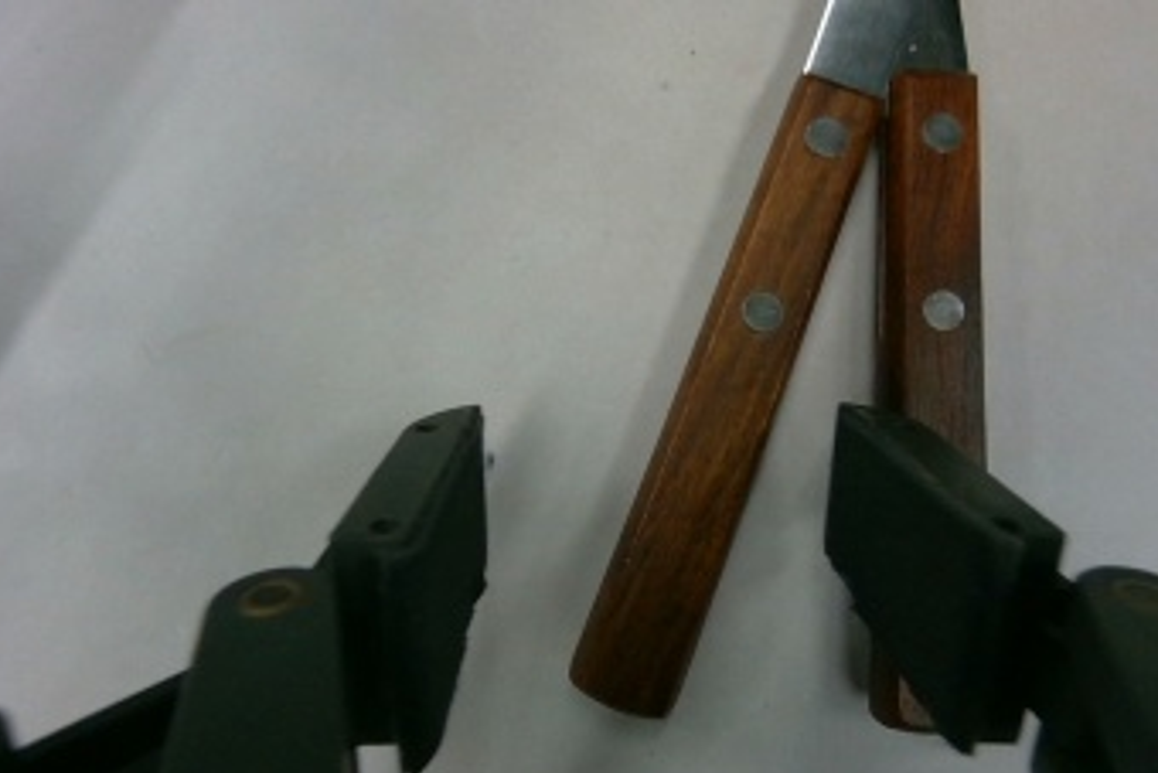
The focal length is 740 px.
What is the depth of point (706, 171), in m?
0.119
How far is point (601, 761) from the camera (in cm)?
11.4
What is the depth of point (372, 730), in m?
0.068
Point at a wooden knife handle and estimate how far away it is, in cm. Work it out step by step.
Pixel: (730, 393)
Endpoints: (614, 707), (840, 86)
Size in the image = √((840 − 614)² + (707 − 86)²) = 661 px
Real size ≈ 9.9 cm
Distance from the camera = focal length × real size ÷ size in the image = 740 × 9.9 ÷ 661 = 11.1 cm
